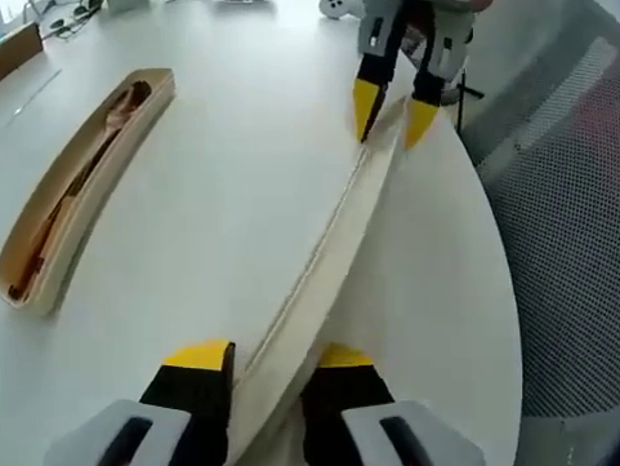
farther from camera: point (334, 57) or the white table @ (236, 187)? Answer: It's point (334, 57).
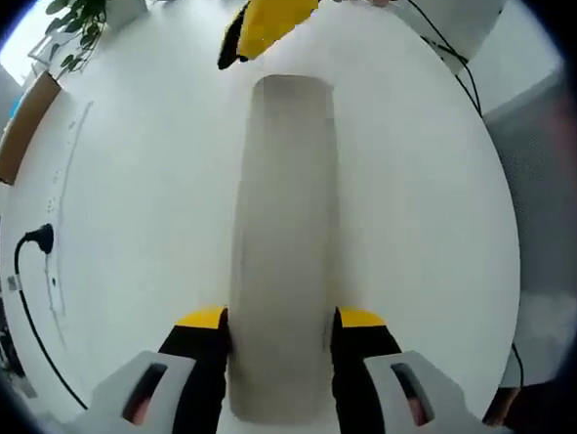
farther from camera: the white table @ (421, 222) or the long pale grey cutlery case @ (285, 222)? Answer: It's the white table.
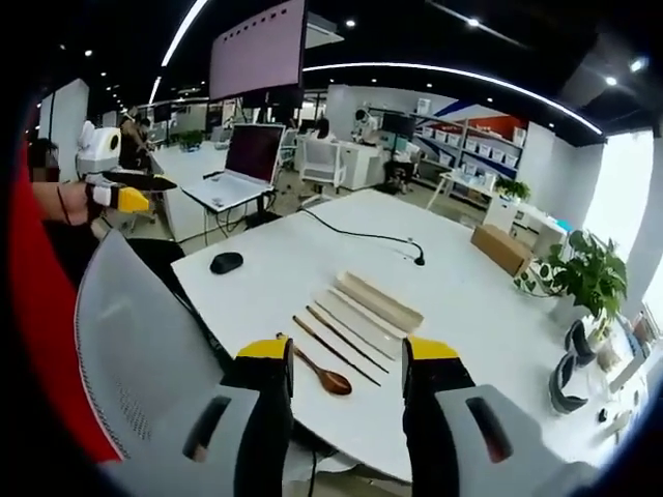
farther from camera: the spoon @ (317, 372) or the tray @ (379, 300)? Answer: It's the tray.
